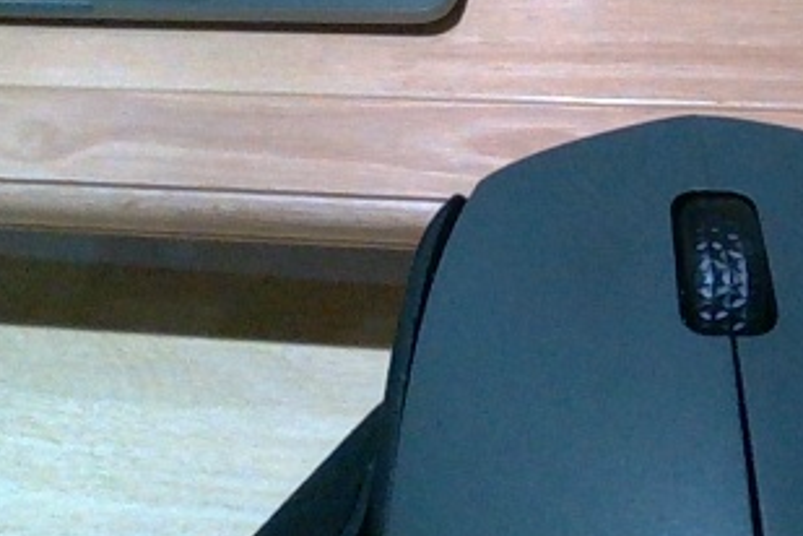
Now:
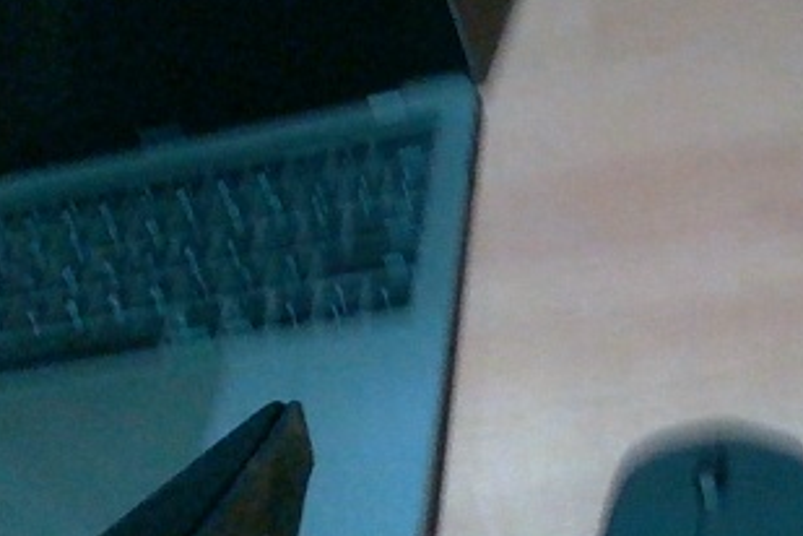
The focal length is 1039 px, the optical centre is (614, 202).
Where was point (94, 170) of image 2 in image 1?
out of view
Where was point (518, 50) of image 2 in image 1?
out of view
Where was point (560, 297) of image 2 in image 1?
out of view
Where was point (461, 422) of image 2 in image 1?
out of view
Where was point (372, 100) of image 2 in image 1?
out of view
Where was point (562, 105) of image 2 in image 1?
out of view
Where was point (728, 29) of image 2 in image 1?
out of view
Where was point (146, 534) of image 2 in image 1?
on the gripper
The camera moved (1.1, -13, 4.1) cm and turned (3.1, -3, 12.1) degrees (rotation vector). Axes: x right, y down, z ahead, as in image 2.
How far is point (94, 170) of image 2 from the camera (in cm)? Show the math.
Match in image 1: out of view, so can't triangulate
Depth by eye ≈ 45.1 cm
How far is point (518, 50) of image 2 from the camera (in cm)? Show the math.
Match in image 1: out of view, so can't triangulate
Depth by eye ≈ 45.2 cm
